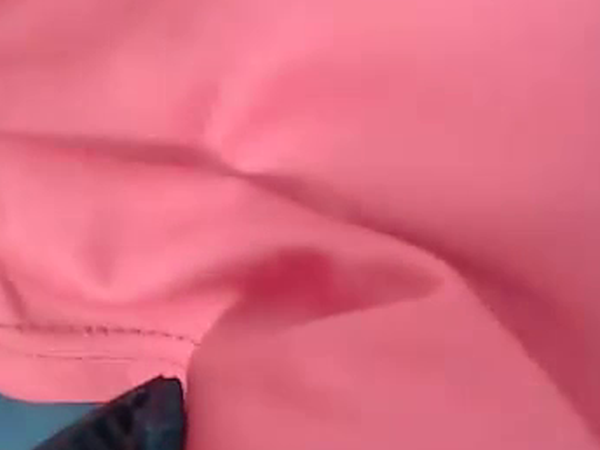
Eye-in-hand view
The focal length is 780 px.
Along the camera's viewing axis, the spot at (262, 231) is five inches out.
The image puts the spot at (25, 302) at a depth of five inches.
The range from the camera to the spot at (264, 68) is five inches.
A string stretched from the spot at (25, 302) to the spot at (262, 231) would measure two inches.
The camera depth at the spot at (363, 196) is five inches.
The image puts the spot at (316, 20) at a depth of five inches.
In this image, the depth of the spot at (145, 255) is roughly five inches.
